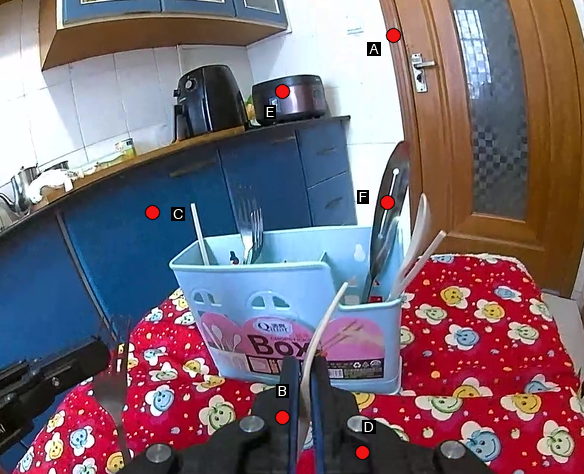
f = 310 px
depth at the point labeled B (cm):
8
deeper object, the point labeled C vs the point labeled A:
point labeled A
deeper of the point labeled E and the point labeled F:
point labeled E
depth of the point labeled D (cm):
6
